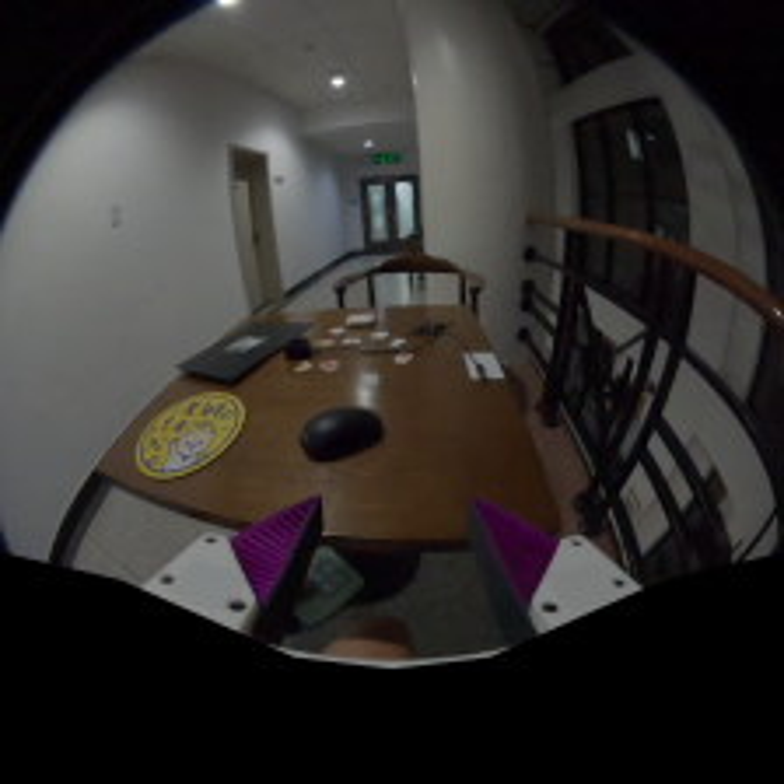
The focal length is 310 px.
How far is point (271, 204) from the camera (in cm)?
299.4
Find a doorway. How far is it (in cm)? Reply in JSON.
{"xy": [390, 211], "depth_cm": 592.4}
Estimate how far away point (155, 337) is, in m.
1.67
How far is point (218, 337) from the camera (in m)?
2.47
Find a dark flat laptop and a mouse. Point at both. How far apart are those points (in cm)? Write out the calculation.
Dark flat laptop: pixel (239, 355), depth ≈ 63.3 cm
Mouse: pixel (341, 432), depth ≈ 37.2 cm
Gap across the image ≈ 31.3 cm
Depth gap = 63.3 - 37.2 = 26.1 cm
Total distance = √(gap across the image² + depth gap²) = √(31.3² + 26.1²) = 40.8 cm
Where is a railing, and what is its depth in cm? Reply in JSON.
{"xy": [624, 351], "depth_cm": 73.0}
